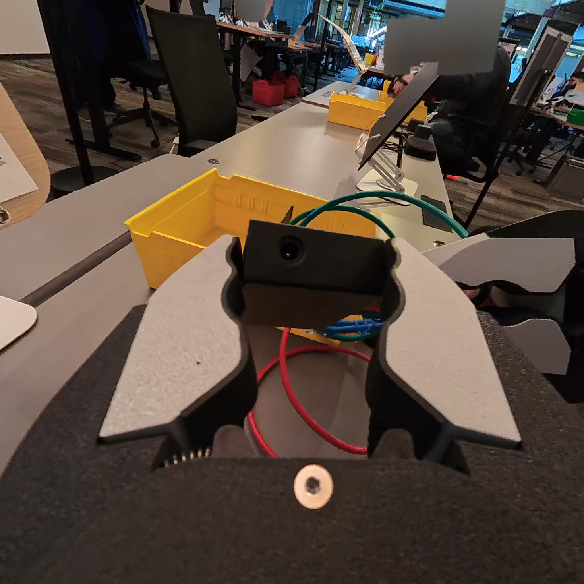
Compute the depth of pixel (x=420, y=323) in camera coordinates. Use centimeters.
8.4 cm.
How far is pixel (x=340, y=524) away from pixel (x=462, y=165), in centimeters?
229.9 cm.
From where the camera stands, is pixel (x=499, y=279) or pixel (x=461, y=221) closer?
Pixel (x=499, y=279).
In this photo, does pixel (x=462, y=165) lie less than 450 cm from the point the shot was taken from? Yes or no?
Yes.
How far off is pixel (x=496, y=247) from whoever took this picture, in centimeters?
14.1 cm.
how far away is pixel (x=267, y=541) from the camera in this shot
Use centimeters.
4.8 cm.
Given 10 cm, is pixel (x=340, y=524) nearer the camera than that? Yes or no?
Yes.
